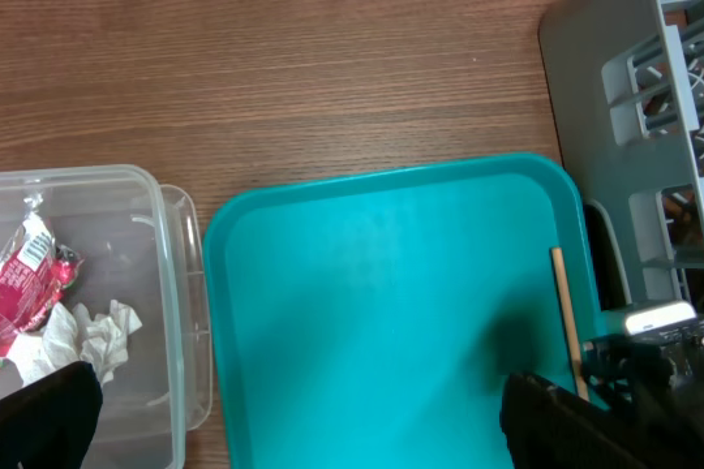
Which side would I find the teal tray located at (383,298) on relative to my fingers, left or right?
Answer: right
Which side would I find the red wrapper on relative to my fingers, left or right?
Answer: left
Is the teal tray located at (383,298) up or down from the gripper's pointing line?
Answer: down
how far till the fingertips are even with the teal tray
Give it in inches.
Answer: 8.4 in
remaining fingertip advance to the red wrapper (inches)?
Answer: 7.0 in
